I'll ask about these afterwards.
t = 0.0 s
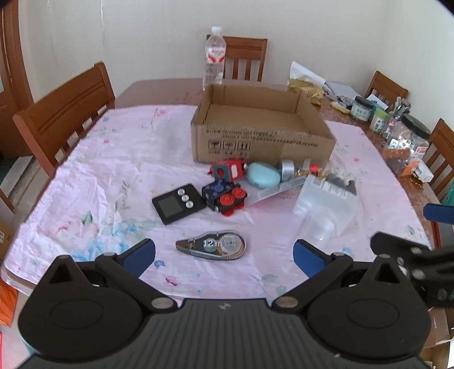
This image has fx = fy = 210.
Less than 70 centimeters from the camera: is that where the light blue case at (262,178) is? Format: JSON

{"estimate": true}

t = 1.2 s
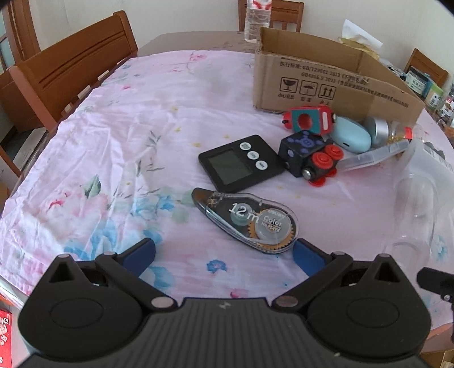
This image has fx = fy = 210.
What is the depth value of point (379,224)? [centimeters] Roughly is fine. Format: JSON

{"estimate_cm": 16}

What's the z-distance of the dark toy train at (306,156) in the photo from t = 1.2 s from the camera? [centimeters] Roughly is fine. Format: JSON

{"estimate_cm": 17}

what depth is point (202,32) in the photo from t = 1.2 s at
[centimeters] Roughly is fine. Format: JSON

{"estimate_cm": 55}

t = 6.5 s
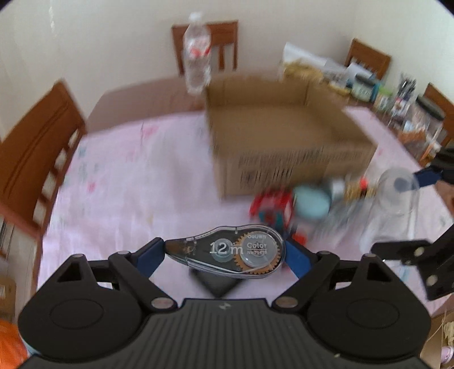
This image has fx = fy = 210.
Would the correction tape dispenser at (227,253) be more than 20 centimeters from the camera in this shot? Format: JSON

{"estimate": false}

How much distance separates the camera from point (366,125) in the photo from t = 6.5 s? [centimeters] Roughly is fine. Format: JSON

{"estimate_cm": 43}

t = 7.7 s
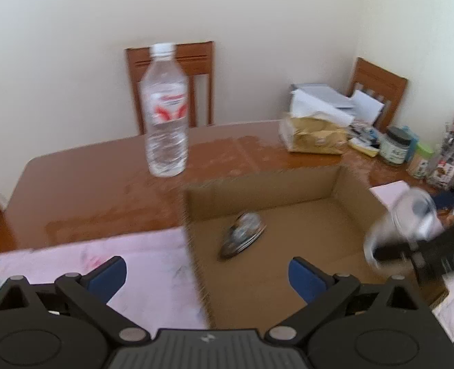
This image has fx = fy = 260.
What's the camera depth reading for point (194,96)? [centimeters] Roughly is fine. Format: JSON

{"estimate_cm": 113}

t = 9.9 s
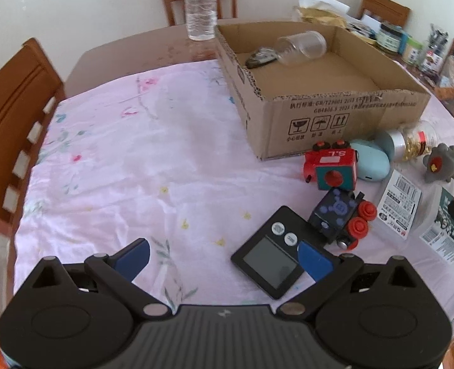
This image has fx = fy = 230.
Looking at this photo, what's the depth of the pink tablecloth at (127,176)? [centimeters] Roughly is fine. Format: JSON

{"estimate_cm": 23}

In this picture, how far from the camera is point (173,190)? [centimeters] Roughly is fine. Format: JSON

{"estimate_cm": 21}

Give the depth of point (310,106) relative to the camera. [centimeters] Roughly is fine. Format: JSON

{"estimate_cm": 19}

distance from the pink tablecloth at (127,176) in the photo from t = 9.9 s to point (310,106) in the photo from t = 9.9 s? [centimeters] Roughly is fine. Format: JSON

{"estimate_cm": 19}

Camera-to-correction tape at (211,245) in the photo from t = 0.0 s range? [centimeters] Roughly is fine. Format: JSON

{"estimate_cm": 25}

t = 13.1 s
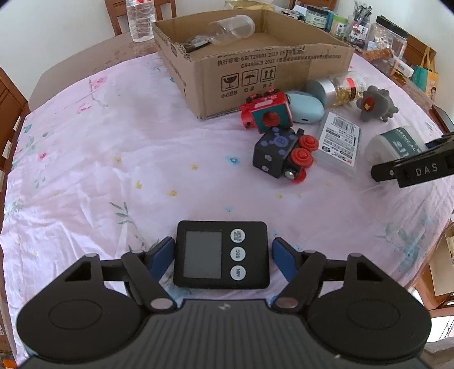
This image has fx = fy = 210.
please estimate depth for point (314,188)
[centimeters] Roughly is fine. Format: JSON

{"estimate_cm": 19}

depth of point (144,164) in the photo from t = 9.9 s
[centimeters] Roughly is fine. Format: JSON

{"estimate_cm": 23}

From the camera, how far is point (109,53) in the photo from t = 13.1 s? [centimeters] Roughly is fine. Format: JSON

{"estimate_cm": 38}

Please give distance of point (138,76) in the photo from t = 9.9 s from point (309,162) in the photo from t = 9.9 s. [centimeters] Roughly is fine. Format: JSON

{"estimate_cm": 31}

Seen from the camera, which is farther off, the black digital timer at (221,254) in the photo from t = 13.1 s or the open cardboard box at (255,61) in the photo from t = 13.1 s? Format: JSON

{"estimate": "open cardboard box"}

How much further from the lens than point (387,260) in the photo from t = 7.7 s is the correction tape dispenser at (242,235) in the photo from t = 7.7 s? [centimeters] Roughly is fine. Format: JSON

{"estimate_cm": 14}

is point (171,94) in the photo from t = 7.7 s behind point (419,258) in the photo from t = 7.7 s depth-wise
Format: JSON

{"estimate": true}

